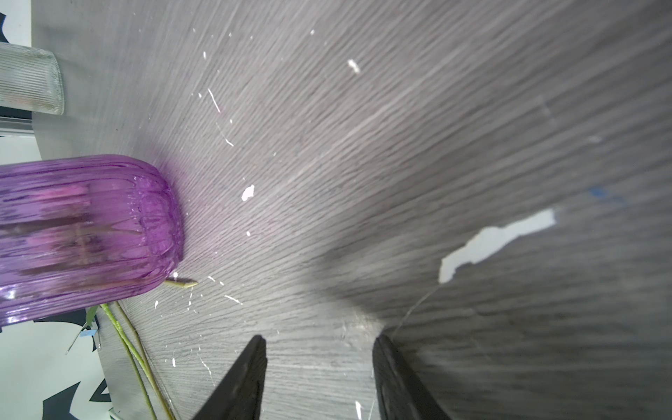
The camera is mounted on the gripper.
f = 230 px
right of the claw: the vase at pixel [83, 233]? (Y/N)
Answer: N
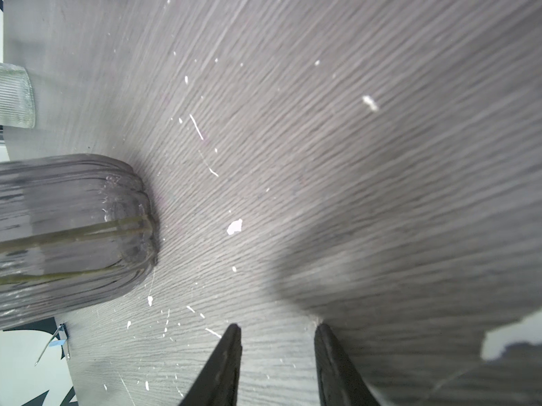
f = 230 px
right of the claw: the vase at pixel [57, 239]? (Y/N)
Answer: N
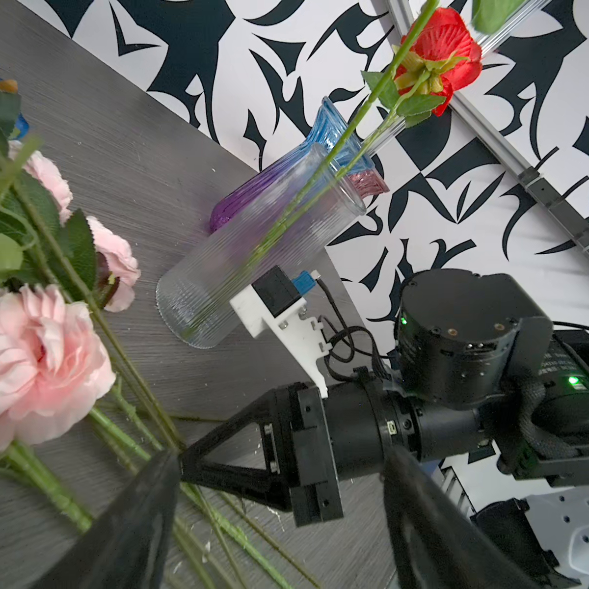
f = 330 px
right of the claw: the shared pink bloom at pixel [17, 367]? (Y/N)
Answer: N
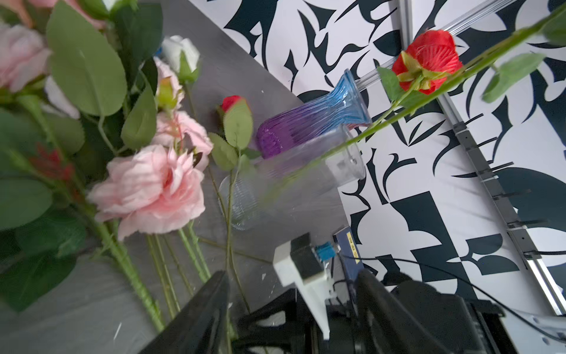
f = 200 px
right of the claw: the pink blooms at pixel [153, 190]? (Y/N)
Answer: N
